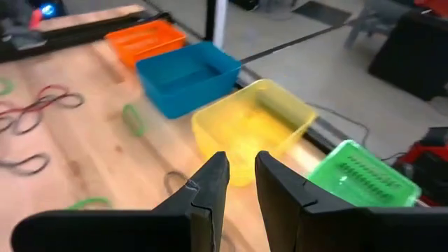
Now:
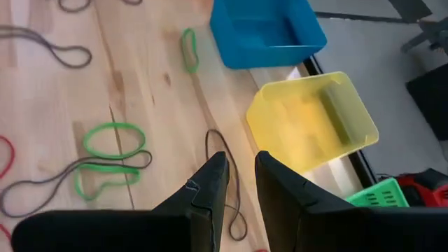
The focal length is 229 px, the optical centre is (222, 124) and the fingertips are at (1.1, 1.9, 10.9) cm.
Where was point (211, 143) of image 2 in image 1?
[172, 182]
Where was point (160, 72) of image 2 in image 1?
[111, 146]
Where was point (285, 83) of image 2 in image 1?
[216, 106]
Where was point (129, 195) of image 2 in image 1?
out of view
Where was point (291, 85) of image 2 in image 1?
[223, 106]
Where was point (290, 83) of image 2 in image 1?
[220, 105]
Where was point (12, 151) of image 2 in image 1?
out of view
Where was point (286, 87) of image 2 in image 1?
[221, 110]
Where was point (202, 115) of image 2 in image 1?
[158, 165]
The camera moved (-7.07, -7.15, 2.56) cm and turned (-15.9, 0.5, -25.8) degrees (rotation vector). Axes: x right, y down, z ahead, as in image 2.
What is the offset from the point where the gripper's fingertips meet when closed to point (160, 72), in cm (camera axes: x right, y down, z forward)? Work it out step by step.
Match in image 1: (111, 146)
Lens distortion: small
With the camera's turn undone = (111, 146) rotated by (15.9, -0.5, 25.8) degrees = (120, 30)
Shift in y = 30 - 72 = -42 px
Pixels from centre = 30 - 124 = -94 px
Depth = (focal length * move down - pixels from centre * move ahead) / shift = (229 * (-7.15) - (-94) * 2.56) / (-42) = (-1637.35 - (-240.64)) / (-42) = -1396.71 / (-42) = 33.3 cm
Right of the camera = (x - centre x) * depth / focal length = (160 - 222) * 33.3 / 229 = -9.0 cm
Down from the camera = (y - centre y) * depth / focal length = (72 - 124) * 33.3 / 229 = -7.6 cm
Offset = (right, down, depth) - fingertips = (-9.0, -7.6, 33.3) - (1.1, 1.9, 10.9) = (-10.1, -9.5, 22.4) cm
Between the fingers? no
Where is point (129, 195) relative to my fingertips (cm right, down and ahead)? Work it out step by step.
Match in image 1: out of view, so can't triangulate
Depth ≈ 26.1 cm
Right of the camera ≈ -10.8 cm
Down from the camera ≈ 8.2 cm
Offset = (right, down, depth) - fingertips = (-10.8, 8.2, 26.1) - (1.1, 1.9, 10.9) = (-11.9, 6.3, 15.2) cm
Between the fingers? no
